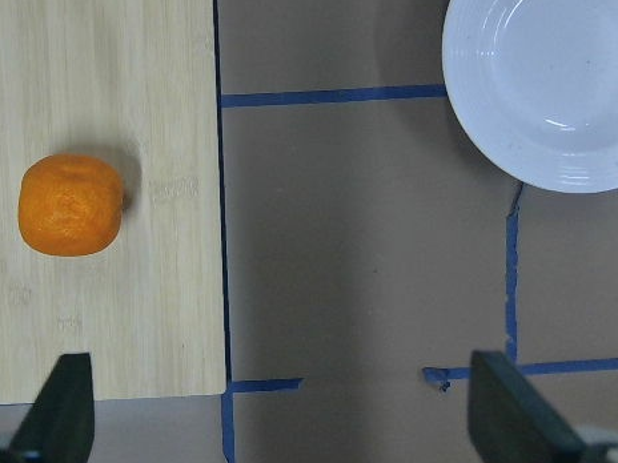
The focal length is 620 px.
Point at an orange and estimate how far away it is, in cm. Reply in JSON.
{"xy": [71, 192], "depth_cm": 43.0}
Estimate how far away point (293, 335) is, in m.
0.510
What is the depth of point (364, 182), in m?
0.499
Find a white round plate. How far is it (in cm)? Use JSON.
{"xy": [548, 25], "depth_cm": 48.7}
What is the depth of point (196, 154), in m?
0.480
